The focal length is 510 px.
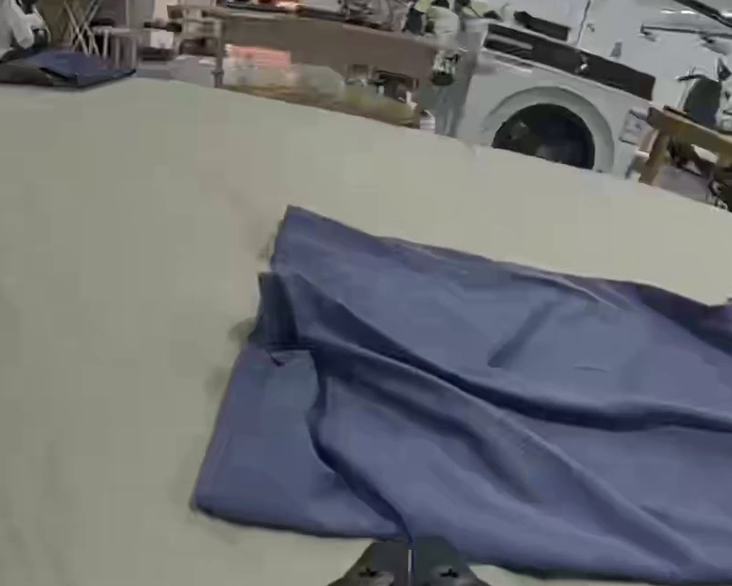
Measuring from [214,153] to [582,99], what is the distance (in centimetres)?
125.9

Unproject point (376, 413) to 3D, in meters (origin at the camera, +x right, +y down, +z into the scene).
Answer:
(0.006, 0.070, 0.295)

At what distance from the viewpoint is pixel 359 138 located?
86.9 cm

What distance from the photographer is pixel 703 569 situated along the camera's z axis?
0.740ft

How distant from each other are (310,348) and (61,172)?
0.389m

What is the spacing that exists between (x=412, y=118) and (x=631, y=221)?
1.155 metres

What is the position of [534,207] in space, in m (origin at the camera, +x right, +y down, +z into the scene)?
(0.245, -0.126, 0.723)

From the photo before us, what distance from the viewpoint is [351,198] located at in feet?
1.941

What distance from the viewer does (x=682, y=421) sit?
33.3 cm

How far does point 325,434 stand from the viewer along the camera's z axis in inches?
10.85

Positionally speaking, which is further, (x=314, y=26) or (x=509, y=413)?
(x=314, y=26)

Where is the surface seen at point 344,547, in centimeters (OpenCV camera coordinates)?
(-1.2, 11.9, 22.3)

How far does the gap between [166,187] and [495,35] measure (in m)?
1.253

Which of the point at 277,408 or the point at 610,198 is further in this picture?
the point at 610,198

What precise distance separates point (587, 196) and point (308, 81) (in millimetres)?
1500

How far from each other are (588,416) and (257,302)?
0.816 feet

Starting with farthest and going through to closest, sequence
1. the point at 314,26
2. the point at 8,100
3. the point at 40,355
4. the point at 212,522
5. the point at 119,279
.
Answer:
the point at 314,26, the point at 8,100, the point at 119,279, the point at 40,355, the point at 212,522

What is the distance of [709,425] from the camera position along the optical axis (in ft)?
1.091

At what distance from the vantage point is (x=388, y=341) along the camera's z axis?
0.335 m

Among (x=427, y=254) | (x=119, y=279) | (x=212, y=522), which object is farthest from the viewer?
(x=427, y=254)

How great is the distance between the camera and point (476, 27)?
1.458 metres

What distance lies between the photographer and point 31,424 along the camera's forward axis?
0.238 m

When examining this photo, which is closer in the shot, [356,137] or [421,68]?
[356,137]
